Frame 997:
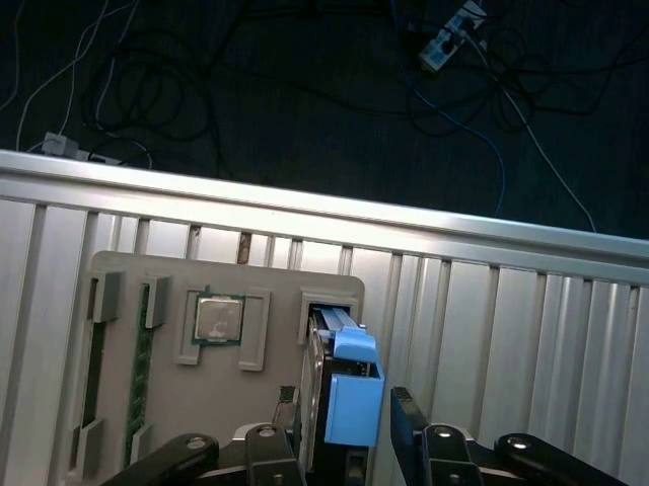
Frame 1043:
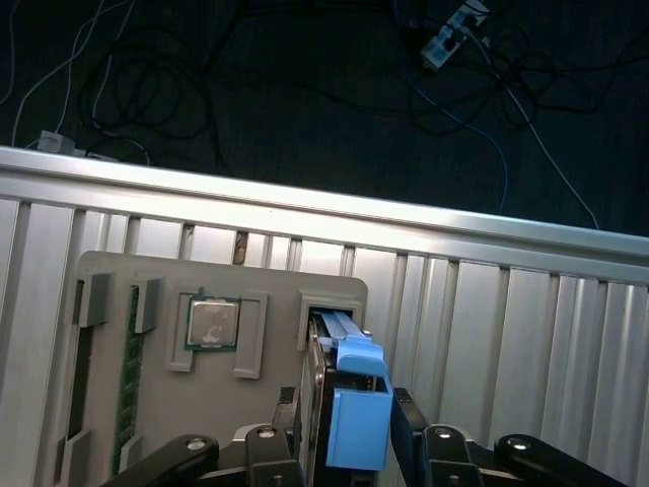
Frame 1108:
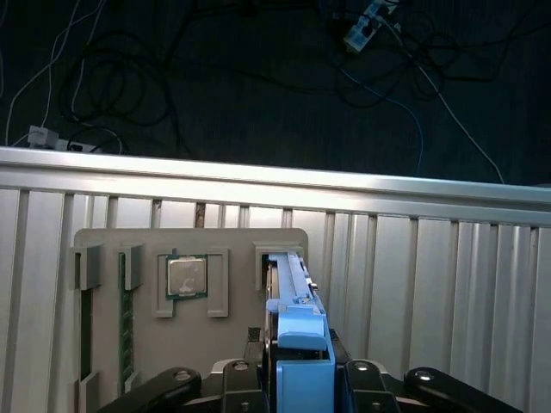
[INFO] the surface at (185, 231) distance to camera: 305 millimeters
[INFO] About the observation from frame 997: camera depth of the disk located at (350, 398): 153 millimeters
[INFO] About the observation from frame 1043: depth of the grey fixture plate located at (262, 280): 287 millimeters
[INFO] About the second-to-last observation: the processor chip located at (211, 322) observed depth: 276 millimeters
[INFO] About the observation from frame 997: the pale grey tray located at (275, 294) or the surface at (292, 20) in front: the pale grey tray located at (275, 294)
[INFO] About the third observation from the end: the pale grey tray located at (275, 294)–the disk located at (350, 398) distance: 159 millimeters
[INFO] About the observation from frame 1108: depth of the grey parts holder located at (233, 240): 305 millimeters
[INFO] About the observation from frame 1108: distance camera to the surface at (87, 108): 1127 millimeters
